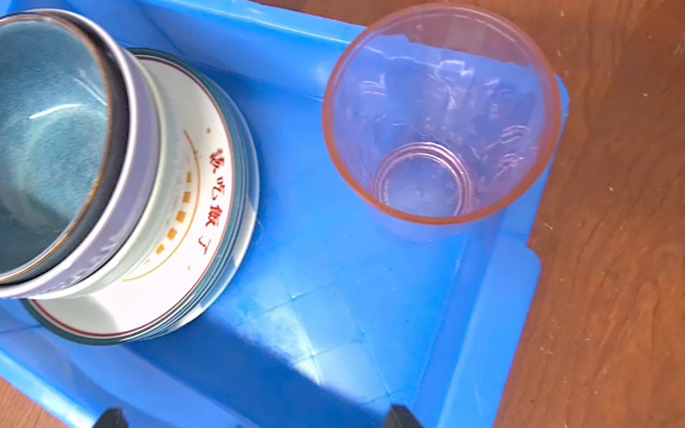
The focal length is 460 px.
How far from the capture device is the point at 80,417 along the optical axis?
229 millimetres

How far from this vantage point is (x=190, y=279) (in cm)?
28.9

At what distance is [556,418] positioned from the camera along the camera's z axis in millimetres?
299

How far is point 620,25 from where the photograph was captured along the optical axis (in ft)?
1.062

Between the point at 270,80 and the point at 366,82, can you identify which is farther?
the point at 270,80

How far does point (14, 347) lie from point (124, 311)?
0.067 meters

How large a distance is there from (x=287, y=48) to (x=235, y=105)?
91mm

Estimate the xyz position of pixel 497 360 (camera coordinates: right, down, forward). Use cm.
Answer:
(6.1, 5.5, 21.2)

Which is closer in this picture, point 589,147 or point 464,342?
point 464,342

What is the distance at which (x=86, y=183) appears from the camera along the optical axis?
264 millimetres

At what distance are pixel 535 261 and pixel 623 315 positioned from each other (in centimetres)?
12.0

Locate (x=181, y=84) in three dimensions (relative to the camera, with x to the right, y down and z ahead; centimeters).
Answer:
(-11.6, -8.7, 30.7)

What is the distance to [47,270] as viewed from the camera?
8.12 inches

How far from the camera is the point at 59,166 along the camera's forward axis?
26.8cm

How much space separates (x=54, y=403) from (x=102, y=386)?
0.108ft

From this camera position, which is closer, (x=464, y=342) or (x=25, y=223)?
(x=464, y=342)

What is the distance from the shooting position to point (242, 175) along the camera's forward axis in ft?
0.971

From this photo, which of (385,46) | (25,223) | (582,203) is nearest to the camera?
(385,46)

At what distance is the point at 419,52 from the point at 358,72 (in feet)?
0.094

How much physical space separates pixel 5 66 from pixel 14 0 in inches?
3.01

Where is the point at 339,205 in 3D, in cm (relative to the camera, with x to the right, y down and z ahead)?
(-0.6, -0.7, 32.4)

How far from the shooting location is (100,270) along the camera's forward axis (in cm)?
23.4

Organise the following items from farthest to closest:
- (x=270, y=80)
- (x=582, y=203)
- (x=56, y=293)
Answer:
(x=270, y=80) > (x=582, y=203) > (x=56, y=293)
